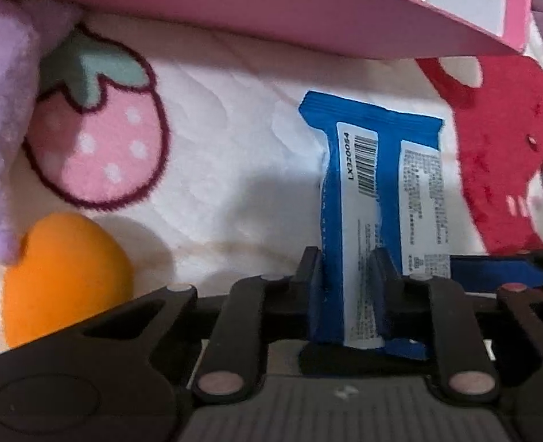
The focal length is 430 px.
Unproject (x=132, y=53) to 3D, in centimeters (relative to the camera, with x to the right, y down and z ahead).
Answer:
(-5.6, -6.3, 15.4)

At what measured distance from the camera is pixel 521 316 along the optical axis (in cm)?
7.7

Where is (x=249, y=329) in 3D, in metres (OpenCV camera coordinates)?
(-0.005, 0.022, 0.085)

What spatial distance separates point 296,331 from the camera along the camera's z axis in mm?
103

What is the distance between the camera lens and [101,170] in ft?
0.471

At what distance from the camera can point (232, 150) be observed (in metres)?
0.167

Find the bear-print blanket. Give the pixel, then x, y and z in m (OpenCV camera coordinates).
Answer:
[236,172], at (-0.014, -0.018, 0.166)

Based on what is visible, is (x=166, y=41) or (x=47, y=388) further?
(x=166, y=41)

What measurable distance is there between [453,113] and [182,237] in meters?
0.167

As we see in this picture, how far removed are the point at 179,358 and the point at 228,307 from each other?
0.016m

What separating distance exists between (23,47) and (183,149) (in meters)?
0.071

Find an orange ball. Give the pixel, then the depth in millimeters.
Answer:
(64,281), 113 millimeters

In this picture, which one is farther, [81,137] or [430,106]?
[430,106]

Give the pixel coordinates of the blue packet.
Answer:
(377, 207)

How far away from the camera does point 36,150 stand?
0.438 ft

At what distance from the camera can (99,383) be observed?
66 mm

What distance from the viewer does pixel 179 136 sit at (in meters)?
0.158

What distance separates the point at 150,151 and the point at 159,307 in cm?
7.3

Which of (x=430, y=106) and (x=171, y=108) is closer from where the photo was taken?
(x=171, y=108)

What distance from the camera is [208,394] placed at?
66mm
